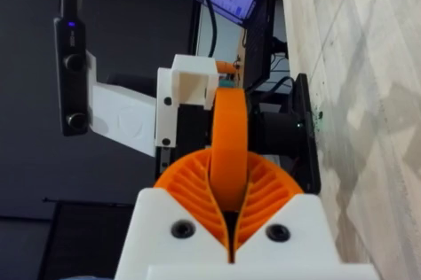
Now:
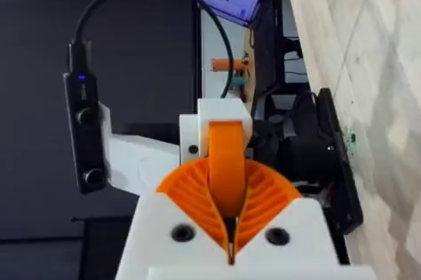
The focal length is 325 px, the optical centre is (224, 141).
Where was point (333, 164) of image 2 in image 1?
[300, 139]
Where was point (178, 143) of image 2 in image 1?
[155, 96]
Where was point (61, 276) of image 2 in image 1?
[26, 257]
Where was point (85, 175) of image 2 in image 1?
[68, 119]
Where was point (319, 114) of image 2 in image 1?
[294, 98]
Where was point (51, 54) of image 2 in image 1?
[44, 34]
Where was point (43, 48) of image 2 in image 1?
[36, 27]
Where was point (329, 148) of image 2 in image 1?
[298, 125]
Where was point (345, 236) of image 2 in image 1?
hidden
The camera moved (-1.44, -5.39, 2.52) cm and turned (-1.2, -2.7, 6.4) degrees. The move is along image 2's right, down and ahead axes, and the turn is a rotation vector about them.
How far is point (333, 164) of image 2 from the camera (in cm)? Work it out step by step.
Same point in image 1: (300, 139)
Lens distortion: small
With the camera's turn undone = (300, 139) rotated by (1.2, 2.7, -6.4) degrees = (315, 123)
Disparity in y = 123 − 164 = -41 px
Pixels from centre = 123 − 141 = -18 px
Depth = (focal length × move down − pixels from centre × move ahead) / disparity = (325 × (-5.39) − (-18) × 2.52) / (-41) = (-1751.75 − (-45.36)) / (-41) = -1706.39 / (-41) = 41.6 cm
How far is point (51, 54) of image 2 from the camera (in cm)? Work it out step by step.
Same point in image 1: (44, 34)
Lens distortion: small
With the camera's turn undone = (44, 34) rotated by (1.2, 2.7, -6.4) degrees = (52, 49)
Disparity in y = 49 − 54 = -5 px, too small to triangulate
Estimated depth ≈ 280.6 cm
